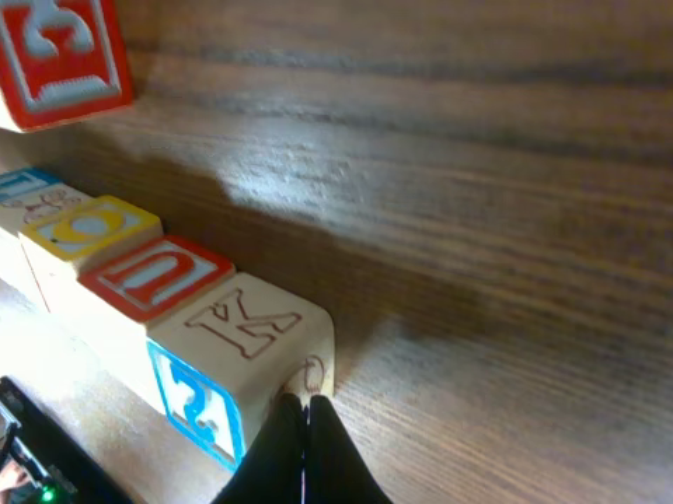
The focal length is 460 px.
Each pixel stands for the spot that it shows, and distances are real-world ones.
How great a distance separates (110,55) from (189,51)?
0.080 ft

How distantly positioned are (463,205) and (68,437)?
46.1cm

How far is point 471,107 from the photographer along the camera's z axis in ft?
0.21

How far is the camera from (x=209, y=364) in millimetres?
86

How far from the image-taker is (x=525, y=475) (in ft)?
0.29

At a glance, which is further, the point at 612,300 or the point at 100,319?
the point at 100,319

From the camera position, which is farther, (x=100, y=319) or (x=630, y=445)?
(x=100, y=319)

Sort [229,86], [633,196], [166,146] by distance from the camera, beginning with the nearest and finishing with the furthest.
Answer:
[633,196] → [229,86] → [166,146]

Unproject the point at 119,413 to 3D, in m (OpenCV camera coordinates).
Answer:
(-0.125, 0.094, 0.253)

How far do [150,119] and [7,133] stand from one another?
109 millimetres

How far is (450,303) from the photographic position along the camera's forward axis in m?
0.08

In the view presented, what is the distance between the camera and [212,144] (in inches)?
3.99

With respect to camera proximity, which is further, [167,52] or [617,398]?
[167,52]

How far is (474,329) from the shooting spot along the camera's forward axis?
0.267 feet

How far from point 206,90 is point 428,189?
0.05 metres

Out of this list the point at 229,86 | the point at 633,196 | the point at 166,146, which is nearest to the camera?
the point at 633,196

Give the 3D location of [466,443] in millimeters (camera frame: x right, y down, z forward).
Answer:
(26, 39, 95)

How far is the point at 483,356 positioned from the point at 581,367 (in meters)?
0.01

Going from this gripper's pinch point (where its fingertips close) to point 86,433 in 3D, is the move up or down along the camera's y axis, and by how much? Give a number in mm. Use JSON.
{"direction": "down", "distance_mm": 109}

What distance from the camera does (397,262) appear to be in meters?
0.09

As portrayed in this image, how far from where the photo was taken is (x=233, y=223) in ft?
0.36

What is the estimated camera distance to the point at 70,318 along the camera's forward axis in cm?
12.3

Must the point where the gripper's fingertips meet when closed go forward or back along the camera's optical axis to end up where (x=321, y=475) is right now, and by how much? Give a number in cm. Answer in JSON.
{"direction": "back", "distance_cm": 3.2}

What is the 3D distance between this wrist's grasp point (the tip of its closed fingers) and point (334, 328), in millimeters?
21

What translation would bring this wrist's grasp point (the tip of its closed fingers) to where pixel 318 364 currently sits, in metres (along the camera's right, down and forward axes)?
(0.003, -0.009, 0.007)

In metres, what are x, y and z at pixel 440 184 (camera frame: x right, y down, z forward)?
(0.016, -0.011, 0.073)

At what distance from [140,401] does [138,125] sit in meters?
0.15
